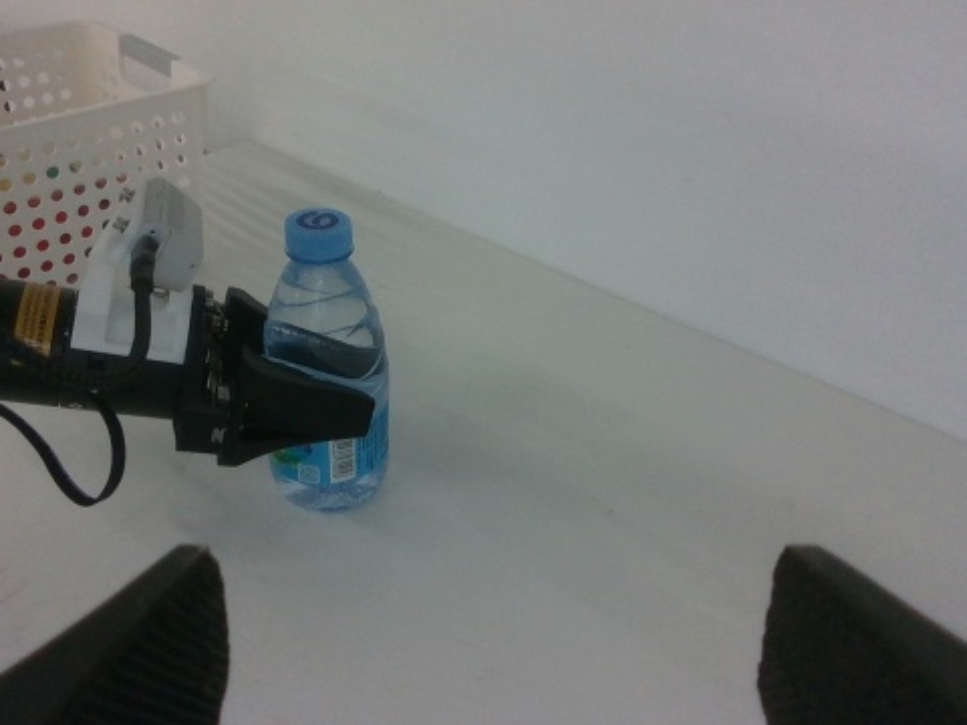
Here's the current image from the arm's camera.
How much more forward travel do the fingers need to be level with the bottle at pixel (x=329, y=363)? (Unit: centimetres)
around 31.6 centimetres
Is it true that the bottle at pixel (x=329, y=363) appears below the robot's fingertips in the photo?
no
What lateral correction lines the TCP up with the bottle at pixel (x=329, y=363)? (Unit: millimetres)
68 millimetres to the left
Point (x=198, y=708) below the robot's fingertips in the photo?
yes
